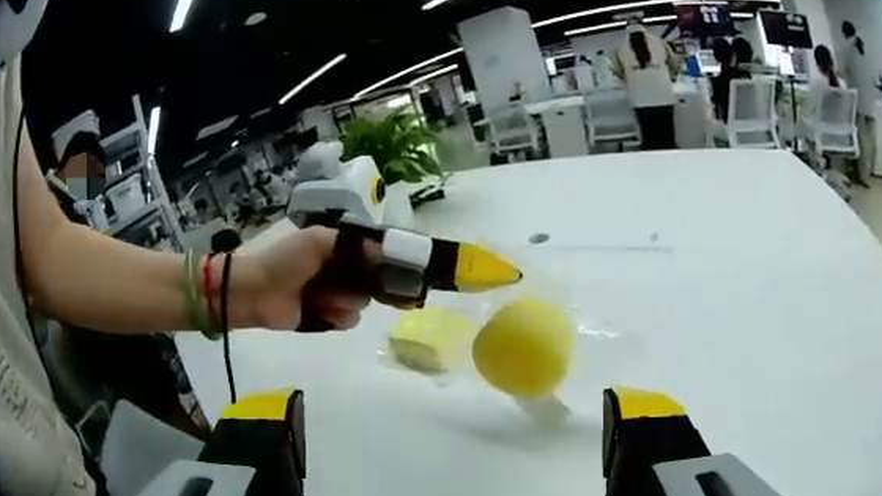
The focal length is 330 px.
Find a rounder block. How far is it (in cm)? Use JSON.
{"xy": [525, 345], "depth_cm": 22.8}
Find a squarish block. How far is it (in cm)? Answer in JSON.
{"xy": [430, 339], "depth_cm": 38.0}
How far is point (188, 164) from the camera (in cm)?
427.8
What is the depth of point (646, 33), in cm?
185.1
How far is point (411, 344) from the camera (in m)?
0.393
